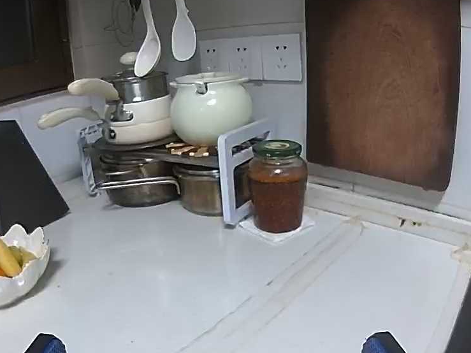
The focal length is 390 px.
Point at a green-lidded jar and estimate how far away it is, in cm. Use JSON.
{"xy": [276, 165], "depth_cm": 61.7}
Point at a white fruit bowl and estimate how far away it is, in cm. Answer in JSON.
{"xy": [0, 292], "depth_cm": 48.2}
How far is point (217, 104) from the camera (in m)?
0.664
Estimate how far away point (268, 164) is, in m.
0.621
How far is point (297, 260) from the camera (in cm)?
58.3
